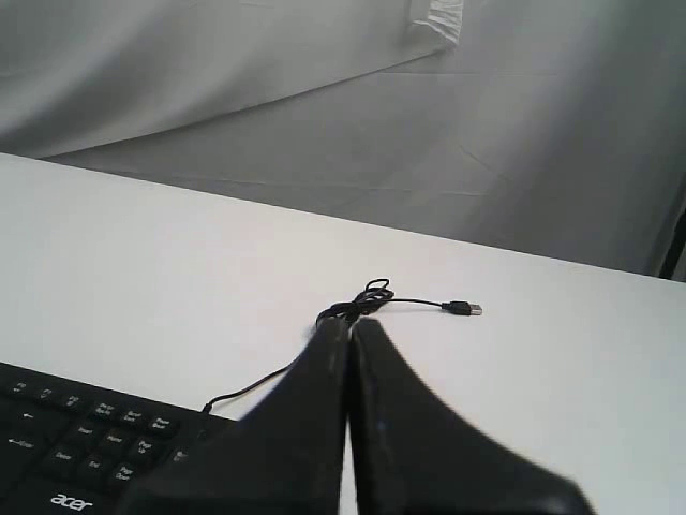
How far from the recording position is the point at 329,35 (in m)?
1.034

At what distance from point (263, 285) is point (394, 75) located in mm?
654

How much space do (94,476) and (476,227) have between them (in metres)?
0.952

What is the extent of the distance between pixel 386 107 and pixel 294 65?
204 mm

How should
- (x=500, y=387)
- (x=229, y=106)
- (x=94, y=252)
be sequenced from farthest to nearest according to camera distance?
(x=229, y=106)
(x=94, y=252)
(x=500, y=387)

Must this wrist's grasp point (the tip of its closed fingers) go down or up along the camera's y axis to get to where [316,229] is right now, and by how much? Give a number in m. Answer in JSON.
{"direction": "up", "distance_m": 0.043}

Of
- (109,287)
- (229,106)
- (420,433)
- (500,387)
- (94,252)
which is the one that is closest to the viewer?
(420,433)

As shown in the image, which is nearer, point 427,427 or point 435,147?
point 427,427

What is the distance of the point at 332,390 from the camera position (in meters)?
0.083

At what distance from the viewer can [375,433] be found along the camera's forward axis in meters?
0.071

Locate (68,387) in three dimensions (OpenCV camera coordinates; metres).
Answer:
(-0.180, 0.099, 0.349)

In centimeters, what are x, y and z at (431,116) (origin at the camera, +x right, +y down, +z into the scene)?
(17.9, -24.1, 106.2)

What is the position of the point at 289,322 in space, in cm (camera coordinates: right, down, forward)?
(-4.8, 7.8, 48.3)

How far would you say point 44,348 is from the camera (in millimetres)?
416

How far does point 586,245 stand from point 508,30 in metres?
0.463

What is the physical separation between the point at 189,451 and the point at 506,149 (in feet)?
2.972

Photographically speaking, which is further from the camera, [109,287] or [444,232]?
[444,232]

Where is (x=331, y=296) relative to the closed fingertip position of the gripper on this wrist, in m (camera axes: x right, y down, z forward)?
(-0.012, 0.027, 0.411)

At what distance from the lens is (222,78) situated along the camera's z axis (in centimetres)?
110.4

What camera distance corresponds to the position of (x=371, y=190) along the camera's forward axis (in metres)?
1.145

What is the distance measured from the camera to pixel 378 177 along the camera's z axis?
1.131 meters

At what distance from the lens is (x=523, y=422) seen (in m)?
0.402

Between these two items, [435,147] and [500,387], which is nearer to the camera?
[500,387]

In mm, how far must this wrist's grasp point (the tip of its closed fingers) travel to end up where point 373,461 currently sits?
55

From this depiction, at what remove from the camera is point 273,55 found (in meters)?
1.067

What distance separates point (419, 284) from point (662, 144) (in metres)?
0.711

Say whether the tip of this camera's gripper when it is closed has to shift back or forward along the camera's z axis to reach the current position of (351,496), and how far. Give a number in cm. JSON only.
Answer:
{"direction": "forward", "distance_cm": 20.7}
